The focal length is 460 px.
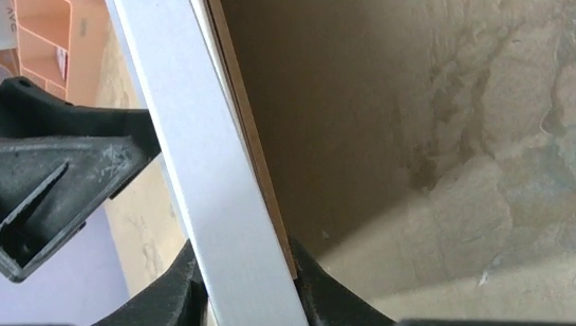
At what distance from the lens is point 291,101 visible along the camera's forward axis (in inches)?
10.21

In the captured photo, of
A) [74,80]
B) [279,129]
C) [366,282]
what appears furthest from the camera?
[74,80]

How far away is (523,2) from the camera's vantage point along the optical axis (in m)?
0.15

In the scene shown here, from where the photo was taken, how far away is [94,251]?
75.1 centimetres

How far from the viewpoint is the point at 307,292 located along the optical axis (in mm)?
95

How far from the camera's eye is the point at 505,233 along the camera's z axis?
0.17 metres

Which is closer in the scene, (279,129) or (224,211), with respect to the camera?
(224,211)

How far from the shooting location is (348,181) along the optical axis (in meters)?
0.23

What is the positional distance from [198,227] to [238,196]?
10 millimetres

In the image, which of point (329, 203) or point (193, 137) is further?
point (329, 203)

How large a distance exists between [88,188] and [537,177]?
0.18 metres

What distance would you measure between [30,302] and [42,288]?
0.090 ft

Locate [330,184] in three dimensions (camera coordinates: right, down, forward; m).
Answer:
(0.022, 0.012, 0.244)

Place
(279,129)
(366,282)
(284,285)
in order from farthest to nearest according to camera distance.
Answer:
1. (279,129)
2. (366,282)
3. (284,285)

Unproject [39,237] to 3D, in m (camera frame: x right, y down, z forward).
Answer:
(-0.118, 0.035, 0.208)

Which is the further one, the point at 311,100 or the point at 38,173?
the point at 311,100

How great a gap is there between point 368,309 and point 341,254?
0.528 ft

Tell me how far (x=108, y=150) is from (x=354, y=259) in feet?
0.43

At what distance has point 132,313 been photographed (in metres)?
0.08

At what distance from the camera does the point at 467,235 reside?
18.1 cm

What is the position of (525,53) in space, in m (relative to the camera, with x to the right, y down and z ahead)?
(0.075, -0.034, 0.153)

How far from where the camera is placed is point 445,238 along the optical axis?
190mm

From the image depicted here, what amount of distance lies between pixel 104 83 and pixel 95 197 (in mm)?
418
